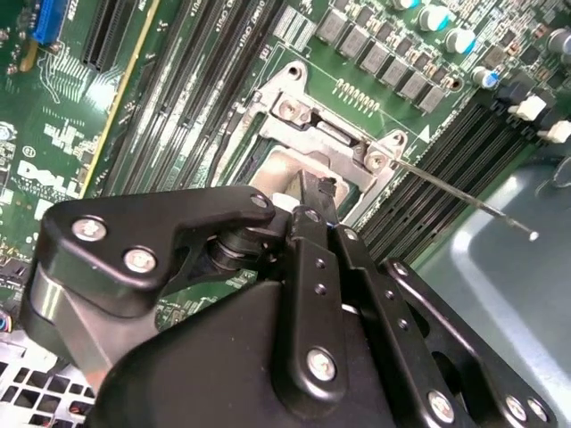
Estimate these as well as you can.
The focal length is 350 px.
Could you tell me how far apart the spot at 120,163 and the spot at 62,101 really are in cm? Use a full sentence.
The distance separating the spot at 120,163 and the spot at 62,101 is roughly 3.3 centimetres.
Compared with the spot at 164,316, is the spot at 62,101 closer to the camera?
yes
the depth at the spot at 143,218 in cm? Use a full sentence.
The z-distance from the camera to the spot at 143,218 is 7.9 centimetres.
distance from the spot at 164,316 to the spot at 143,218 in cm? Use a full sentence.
Measured in 3D, the distance from the spot at 164,316 to the spot at 143,218 is 14.9 centimetres.
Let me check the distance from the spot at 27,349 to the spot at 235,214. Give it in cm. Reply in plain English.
Straight-line distance, the spot at 27,349 to the spot at 235,214: 23.2 centimetres.
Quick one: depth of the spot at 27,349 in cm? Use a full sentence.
The spot at 27,349 has a depth from the camera of 23.9 centimetres.
